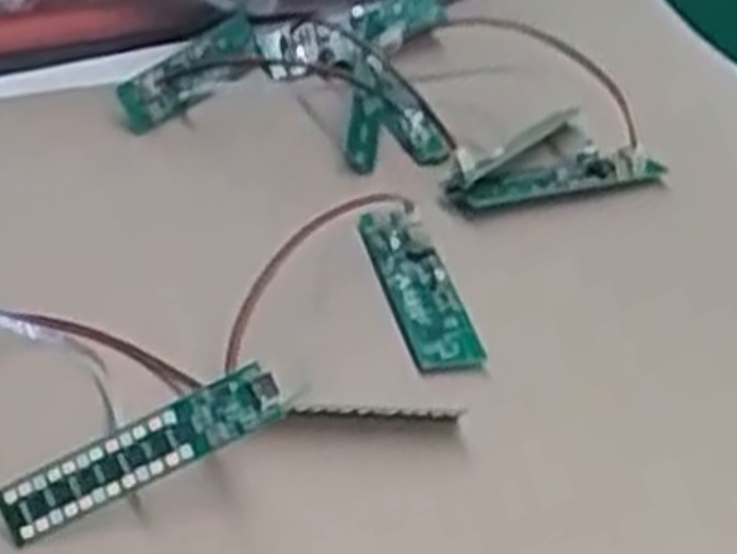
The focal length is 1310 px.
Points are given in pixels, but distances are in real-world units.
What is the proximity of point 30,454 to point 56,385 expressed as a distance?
44 mm

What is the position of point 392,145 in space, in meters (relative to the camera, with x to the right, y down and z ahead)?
(0.009, -0.053, 0.538)

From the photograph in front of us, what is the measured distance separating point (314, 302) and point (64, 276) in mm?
192

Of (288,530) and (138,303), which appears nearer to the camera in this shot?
(288,530)

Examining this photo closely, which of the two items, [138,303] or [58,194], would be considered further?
[138,303]

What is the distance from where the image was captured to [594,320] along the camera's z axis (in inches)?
17.95

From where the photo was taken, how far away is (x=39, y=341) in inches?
16.31

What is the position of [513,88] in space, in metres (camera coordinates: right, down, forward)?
(0.056, -0.075, 0.544)

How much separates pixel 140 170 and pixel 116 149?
1.8 centimetres

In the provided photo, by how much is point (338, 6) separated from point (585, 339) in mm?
226

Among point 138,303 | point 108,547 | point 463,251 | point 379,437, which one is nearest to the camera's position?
point 108,547

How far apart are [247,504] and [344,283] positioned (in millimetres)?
116

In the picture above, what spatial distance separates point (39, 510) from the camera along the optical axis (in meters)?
0.351

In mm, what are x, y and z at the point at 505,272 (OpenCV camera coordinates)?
(47, -2, 476)

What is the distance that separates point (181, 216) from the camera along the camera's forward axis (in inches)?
22.75

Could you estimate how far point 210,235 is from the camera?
58.6 cm

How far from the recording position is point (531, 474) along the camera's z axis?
0.391 m

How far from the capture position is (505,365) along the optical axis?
17.06 inches

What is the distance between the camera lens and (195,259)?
0.605 meters

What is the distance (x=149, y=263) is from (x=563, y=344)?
8.88 inches

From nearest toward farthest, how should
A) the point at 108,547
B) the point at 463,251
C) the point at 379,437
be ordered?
the point at 108,547
the point at 379,437
the point at 463,251

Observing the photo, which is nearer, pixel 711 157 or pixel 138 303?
pixel 711 157

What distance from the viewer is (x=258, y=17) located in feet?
1.997
